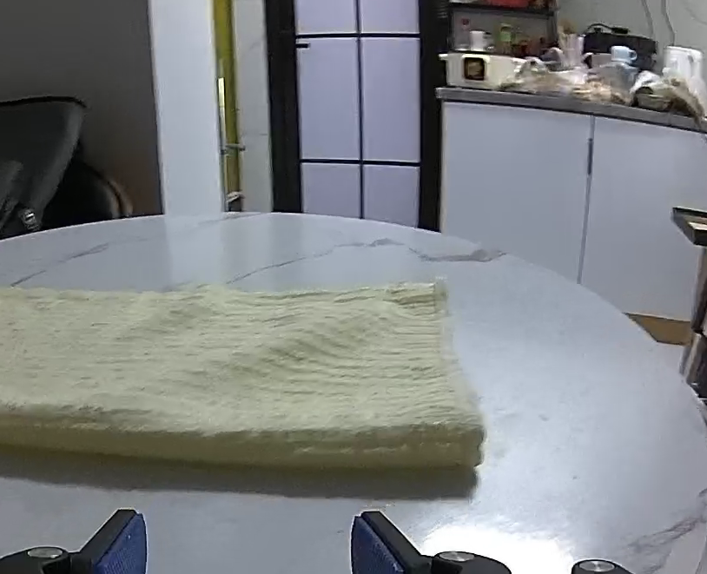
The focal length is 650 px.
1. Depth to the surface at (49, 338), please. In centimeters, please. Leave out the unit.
30.7
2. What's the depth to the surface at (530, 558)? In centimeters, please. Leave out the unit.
17.4
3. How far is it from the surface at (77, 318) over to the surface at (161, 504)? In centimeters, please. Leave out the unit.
18.1
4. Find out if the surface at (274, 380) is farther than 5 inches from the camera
Yes
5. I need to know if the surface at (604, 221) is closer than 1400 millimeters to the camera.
No
